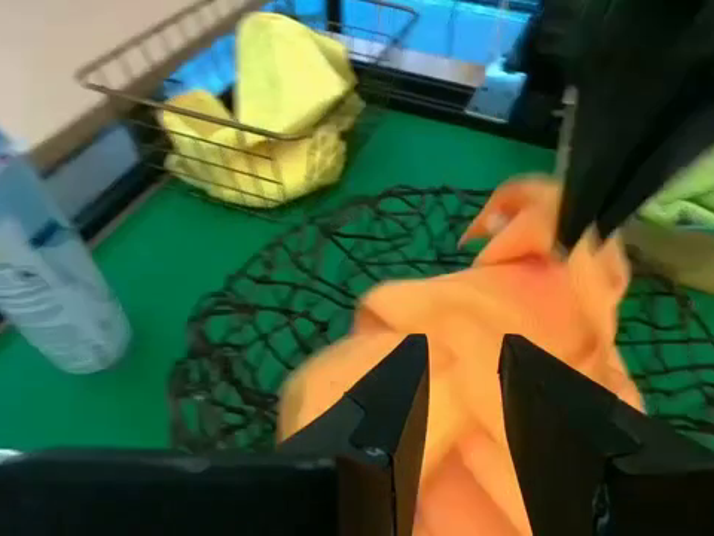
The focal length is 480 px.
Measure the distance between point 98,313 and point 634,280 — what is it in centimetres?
44.4

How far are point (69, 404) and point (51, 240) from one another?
5.28 inches

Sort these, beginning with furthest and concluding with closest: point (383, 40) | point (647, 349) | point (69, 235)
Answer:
1. point (383, 40)
2. point (647, 349)
3. point (69, 235)

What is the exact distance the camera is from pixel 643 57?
0.14m

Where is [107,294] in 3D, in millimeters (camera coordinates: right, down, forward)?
(-176, 19, 360)

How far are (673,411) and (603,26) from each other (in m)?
0.31

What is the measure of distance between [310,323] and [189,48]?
516 mm

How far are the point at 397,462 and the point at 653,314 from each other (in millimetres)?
427

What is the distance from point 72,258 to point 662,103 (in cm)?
32.9

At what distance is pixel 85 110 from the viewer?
59.3cm

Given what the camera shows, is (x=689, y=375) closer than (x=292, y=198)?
Yes

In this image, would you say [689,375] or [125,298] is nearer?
[689,375]

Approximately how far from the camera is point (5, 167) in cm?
26.7

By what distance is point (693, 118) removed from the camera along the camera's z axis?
14.2 cm

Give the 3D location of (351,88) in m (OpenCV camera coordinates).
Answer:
(-0.004, -0.195, 0.529)

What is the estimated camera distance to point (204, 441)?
0.795 feet

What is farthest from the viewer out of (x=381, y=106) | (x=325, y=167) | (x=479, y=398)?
(x=381, y=106)

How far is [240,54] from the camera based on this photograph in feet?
1.84

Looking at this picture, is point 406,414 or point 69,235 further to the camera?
point 69,235

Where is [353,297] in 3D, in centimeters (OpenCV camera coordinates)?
(-0.2, 2.5, 41.5)

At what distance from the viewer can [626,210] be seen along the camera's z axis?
6.49 inches

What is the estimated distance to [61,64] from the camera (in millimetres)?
665

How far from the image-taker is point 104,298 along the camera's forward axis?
13.94 inches
